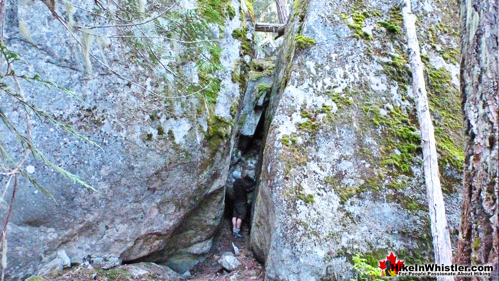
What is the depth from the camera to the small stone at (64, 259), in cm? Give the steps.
Edges: (59, 250), (69, 267)
Physical span across the view ≈ 27.7 cm
Apparent span = √((69 − 59)² + (267 − 250)²) = 20 px
Focal length ≈ 310 px
Distance = focal length × physical span ÷ apparent span = 310 × 27.7 ÷ 20 = 429.4 cm
